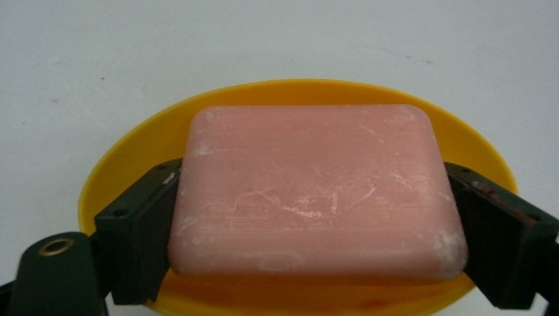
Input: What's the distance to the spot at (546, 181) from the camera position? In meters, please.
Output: 0.153 meters.
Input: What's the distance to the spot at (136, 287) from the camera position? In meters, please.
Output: 0.065 meters.
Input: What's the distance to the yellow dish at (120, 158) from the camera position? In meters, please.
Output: 0.094 meters.
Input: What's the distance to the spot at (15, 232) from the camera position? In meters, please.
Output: 0.124 meters.
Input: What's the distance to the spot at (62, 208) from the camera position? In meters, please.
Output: 0.130 meters.
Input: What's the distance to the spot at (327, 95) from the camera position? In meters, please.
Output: 0.106 meters.
